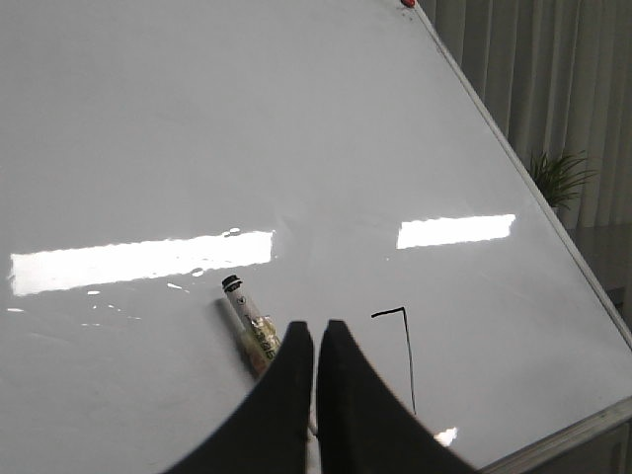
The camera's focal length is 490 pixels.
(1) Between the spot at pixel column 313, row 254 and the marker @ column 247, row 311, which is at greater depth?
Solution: the spot at pixel column 313, row 254
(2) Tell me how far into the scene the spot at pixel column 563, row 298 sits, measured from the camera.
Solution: about 58.3cm
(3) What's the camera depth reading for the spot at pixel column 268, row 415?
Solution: about 7.4cm
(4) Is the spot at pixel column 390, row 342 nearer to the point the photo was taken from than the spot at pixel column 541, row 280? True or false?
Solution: true
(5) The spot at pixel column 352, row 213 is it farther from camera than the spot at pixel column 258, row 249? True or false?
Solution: true
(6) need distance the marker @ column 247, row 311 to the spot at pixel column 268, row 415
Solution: about 30.5cm
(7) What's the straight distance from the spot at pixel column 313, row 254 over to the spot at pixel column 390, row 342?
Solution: about 10.7cm
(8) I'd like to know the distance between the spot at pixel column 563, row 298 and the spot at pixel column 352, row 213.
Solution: about 28.5cm
